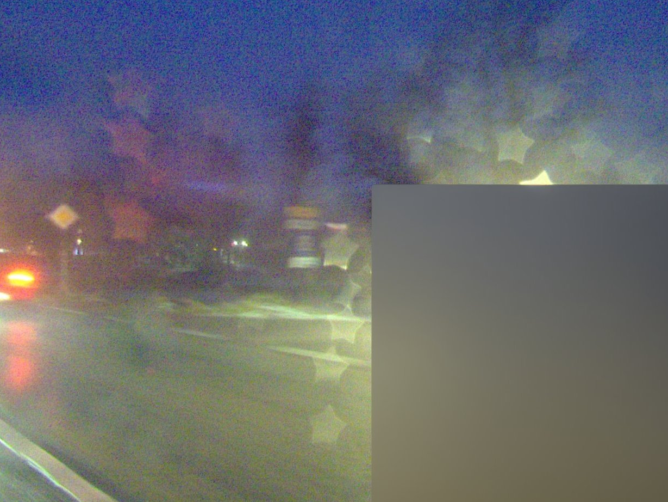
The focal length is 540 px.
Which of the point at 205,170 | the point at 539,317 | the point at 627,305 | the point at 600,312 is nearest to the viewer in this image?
the point at 539,317

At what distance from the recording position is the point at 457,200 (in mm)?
23131

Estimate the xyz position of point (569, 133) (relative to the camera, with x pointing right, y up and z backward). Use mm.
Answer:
(12116, 5848, -26792)

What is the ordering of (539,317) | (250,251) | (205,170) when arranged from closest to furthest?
(539,317) < (205,170) < (250,251)

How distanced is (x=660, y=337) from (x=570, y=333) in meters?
3.64

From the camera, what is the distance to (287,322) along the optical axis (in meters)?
11.8

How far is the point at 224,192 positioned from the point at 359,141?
257 inches

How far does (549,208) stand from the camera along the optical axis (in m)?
28.3

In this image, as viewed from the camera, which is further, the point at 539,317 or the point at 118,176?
the point at 118,176

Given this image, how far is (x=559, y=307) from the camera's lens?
8.47 m

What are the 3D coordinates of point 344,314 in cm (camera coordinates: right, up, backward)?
(25, -140, -1242)

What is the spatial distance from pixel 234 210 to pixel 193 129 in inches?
263

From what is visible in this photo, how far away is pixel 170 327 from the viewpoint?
10.8m

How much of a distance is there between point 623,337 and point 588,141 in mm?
22228

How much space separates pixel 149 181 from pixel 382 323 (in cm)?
1972

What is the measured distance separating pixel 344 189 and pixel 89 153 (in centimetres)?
1511

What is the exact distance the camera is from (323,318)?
39.7ft

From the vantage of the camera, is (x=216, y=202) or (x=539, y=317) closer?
(x=539, y=317)

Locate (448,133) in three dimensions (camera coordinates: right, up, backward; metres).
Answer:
(5.74, 5.68, -26.51)

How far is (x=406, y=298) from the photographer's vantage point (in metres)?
15.7

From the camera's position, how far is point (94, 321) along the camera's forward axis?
11.8 metres

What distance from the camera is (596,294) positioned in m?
9.40

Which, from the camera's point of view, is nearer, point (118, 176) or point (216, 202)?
point (216, 202)
